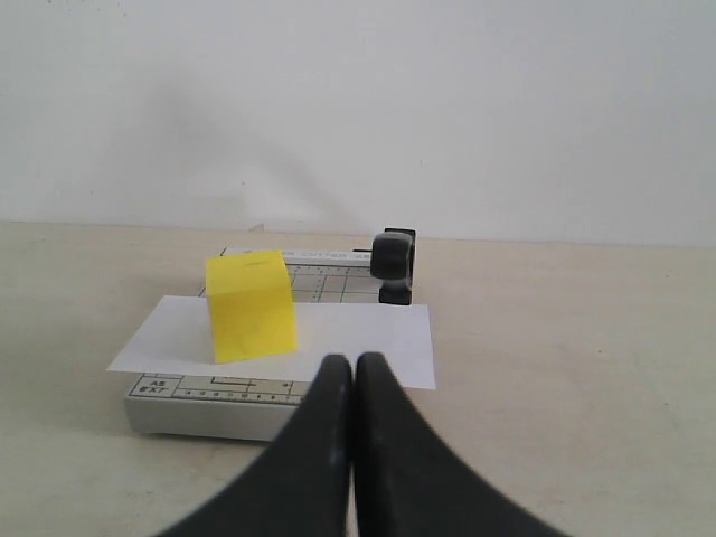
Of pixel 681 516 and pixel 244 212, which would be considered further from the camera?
pixel 244 212

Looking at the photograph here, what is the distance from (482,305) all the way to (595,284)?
13.2 centimetres

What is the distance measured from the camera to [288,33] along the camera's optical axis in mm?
604

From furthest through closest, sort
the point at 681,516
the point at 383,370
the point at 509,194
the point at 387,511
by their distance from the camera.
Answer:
the point at 509,194, the point at 681,516, the point at 383,370, the point at 387,511

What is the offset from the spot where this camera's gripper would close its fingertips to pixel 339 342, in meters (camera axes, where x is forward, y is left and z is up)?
(0.320, 0.013, -0.047)

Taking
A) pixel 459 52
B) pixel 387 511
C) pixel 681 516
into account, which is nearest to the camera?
pixel 387 511

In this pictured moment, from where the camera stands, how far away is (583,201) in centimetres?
64.9

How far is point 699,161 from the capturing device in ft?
2.004

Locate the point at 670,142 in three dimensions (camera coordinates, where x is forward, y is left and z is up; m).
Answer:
(0.605, -0.342, 0.111)

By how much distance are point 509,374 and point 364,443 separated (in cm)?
39.6

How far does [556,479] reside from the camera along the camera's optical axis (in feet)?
1.197

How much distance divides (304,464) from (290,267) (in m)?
0.480

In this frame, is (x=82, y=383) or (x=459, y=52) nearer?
(x=82, y=383)

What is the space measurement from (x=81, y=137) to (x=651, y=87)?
2.171 feet

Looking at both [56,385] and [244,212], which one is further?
[244,212]

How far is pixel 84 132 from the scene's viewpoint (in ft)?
2.264

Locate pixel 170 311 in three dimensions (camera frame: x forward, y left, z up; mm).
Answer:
(486, 163, -59)

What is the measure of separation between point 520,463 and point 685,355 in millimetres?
206

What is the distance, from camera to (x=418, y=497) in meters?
0.067

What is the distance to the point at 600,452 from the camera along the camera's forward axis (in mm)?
384

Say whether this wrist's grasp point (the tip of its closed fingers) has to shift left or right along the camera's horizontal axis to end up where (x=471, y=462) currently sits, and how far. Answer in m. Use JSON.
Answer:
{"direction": "right", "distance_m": 0.079}

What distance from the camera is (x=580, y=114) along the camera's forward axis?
60.4cm

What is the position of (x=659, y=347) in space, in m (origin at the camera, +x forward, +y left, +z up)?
(0.489, -0.266, -0.090)

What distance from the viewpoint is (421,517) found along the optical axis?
0.062m

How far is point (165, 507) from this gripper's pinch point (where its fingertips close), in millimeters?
294

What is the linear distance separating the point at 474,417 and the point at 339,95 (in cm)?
38.2

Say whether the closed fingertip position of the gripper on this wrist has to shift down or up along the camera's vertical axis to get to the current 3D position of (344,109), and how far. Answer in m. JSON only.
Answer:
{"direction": "up", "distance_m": 0.188}
